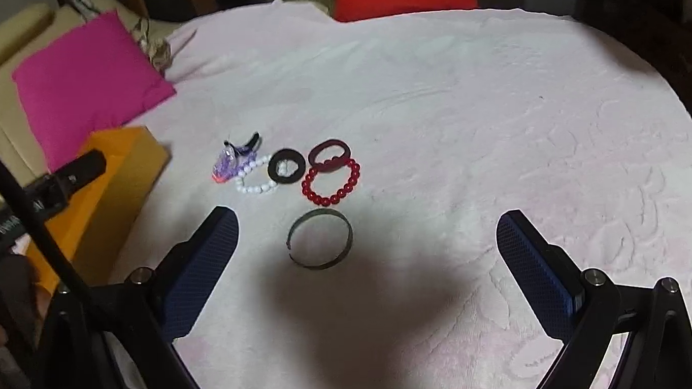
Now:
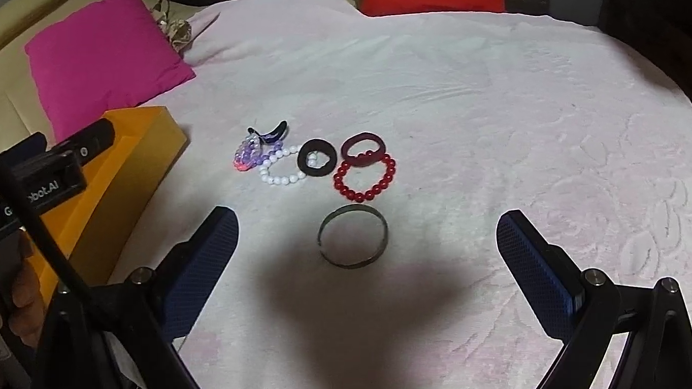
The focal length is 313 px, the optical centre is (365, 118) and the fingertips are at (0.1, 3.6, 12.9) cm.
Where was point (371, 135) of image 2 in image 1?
[337, 141]
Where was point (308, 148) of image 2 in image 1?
[278, 158]
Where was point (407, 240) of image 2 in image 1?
[371, 240]
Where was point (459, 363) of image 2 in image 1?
[423, 358]
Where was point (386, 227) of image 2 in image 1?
[350, 229]
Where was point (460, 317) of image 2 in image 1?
[428, 313]
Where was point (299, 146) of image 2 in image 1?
[269, 156]
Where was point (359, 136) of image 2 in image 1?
[325, 143]
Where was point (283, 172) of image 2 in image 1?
[256, 181]
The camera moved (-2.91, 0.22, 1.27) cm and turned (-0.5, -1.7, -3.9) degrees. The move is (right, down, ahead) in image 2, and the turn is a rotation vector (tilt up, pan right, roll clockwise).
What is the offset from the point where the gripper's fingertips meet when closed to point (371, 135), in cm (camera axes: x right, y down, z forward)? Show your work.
Same point in image 1: (337, 141)
Lens distortion: small
Without the rotation = (337, 141) rotated by (0.5, 1.7, 3.9) degrees = (345, 137)
Disparity in x = 345 - 371 = -26 px
Pixels from centre = 345 - 365 = -20 px
Depth = (focal length * move right - pixels from centre * move ahead) / disparity = (313 * (-2.91) - (-20) * 1.27) / (-26) = (-910.83 - (-25.4)) / (-26) = -885.43 / (-26) = 34.1 cm
Right of the camera = (x - centre x) * depth / focal length = (371 - 365) * 34.1 / 313 = 0.7 cm
Down from the camera = (y - centre y) * depth / focal length = (135 - 118) * 34.1 / 313 = 1.9 cm
From the fingertips = (right, down, depth) - fingertips = (0.7, 1.9, 34.1) - (0.1, 3.6, 12.9) = (0.6, -1.7, 21.2) cm
If I closed now, would that point be between the fingertips? no
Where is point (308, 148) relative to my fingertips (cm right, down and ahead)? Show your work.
Same point in image 1: (278, 158)
Lens distortion: too large to triangulate
Depth by eye: about 34.1 cm
Right of the camera = (x - centre x) * depth / focal length = (308 - 365) * 34.1 / 313 = -6.2 cm
Down from the camera = (y - centre y) * depth / focal length = (148 - 118) * 34.1 / 313 = 3.3 cm
From the fingertips = (right, down, depth) - fingertips = (-6.2, 3.3, 34.1) - (0.1, 3.6, 12.9) = (-6.3, -0.3, 21.2) cm
If I closed now, would that point be between the fingertips? no
